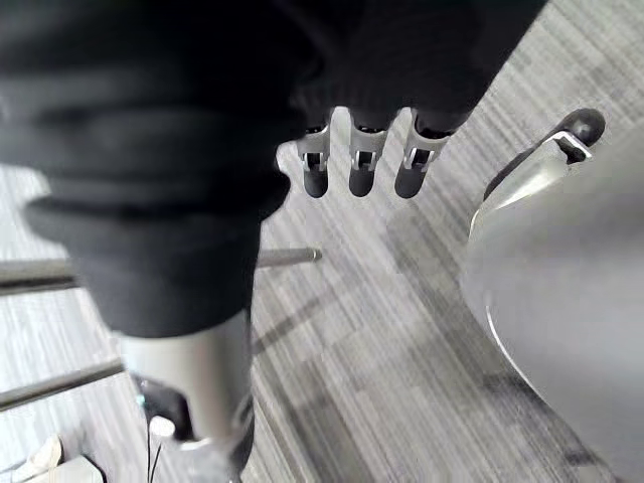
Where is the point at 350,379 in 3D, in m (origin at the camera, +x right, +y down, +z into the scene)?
(0.082, 0.281, 0.678)

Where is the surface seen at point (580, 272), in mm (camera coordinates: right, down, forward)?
(125, 9, 142)

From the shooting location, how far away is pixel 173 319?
0.063 m

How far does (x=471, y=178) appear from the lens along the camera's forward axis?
0.557 m

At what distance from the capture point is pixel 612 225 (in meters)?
0.132

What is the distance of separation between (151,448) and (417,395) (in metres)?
0.917

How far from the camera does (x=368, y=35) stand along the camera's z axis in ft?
0.198

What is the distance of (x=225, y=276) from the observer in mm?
63

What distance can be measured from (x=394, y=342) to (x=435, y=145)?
55.8 centimetres

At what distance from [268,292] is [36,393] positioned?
1.524 feet

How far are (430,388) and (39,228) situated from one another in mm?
671

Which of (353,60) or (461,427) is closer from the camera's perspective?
(353,60)

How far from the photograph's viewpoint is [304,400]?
0.734 meters

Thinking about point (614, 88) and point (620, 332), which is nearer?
point (620, 332)

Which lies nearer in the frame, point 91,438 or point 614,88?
point 614,88

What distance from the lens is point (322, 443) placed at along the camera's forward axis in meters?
0.715

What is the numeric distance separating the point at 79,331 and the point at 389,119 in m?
1.451

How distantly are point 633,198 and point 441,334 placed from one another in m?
0.508

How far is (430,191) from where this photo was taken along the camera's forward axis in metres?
0.590

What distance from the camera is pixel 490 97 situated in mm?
540

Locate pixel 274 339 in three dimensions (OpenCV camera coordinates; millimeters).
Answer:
(-100, 217, 769)

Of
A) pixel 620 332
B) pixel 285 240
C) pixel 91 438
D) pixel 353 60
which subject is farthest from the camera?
pixel 91 438

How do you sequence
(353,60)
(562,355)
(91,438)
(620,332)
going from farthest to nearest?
1. (91,438)
2. (562,355)
3. (620,332)
4. (353,60)
